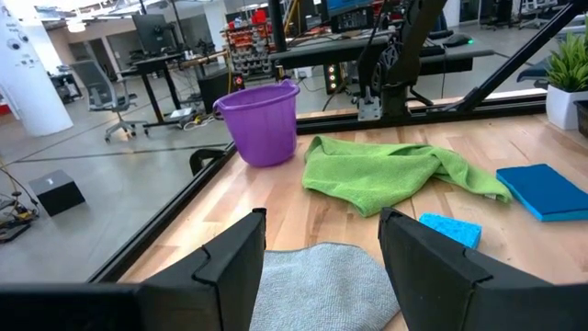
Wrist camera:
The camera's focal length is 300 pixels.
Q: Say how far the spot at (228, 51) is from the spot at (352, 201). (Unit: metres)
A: Approximately 5.253 metres.
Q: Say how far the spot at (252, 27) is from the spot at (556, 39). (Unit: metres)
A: Approximately 5.366 metres.
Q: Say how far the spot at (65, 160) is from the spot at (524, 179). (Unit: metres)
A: Approximately 4.516 metres.
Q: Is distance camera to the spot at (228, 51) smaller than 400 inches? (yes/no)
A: Yes
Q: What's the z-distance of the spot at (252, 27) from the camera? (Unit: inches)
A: It's about 205.8 inches away.
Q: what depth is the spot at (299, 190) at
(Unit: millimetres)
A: Depth: 488 millimetres.
